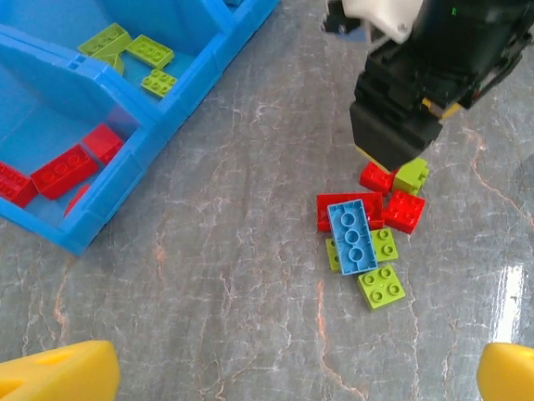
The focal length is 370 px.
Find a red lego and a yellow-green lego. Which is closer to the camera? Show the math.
Red lego: pixel (62, 174), depth ≈ 40.3 cm
Yellow-green lego: pixel (380, 285), depth ≈ 32.2 cm
Compare the depths: 32.2 < 40.3
Closer: yellow-green lego
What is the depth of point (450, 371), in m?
0.305
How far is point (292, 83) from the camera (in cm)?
45.8
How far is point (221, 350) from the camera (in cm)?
33.1
